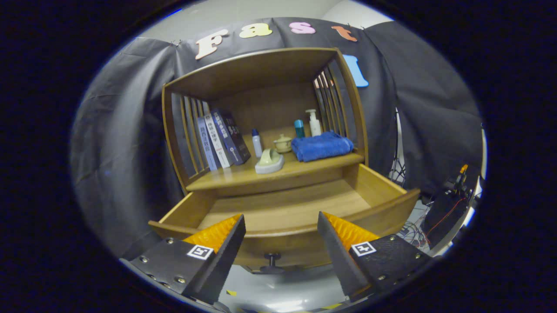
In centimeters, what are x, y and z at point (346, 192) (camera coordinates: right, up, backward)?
(19.6, -10.6, -39.3)

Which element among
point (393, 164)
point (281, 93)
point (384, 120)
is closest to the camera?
point (281, 93)

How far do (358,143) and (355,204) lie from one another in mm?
191

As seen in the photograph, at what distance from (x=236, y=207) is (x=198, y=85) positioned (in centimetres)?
51.0

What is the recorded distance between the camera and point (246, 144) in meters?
0.675

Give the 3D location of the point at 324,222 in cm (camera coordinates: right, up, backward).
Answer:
(4.1, -6.6, -12.1)

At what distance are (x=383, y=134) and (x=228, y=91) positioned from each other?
97.6 centimetres

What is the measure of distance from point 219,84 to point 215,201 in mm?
510

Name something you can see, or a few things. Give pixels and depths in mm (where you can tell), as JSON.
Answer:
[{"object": "small lidded cup", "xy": [283, 142], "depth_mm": 566}, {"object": "wooden cabinet", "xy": [261, 87], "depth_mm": 598}, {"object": "pale green soap dish", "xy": [270, 161], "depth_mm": 374}, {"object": "blue cap", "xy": [255, 133], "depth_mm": 583}, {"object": "white pump bottle", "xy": [313, 123], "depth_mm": 576}, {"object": "small dark knob", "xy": [271, 260]}]

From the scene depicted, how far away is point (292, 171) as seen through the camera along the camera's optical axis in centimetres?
35.4

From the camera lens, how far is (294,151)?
1.502 feet

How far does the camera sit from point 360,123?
0.320 m

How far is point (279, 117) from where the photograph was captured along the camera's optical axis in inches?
25.51

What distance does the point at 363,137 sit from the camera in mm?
325

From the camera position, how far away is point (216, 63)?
27.1 centimetres

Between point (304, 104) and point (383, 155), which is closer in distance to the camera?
point (304, 104)

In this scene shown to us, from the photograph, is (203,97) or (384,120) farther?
(384,120)

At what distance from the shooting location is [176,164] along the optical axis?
0.332m
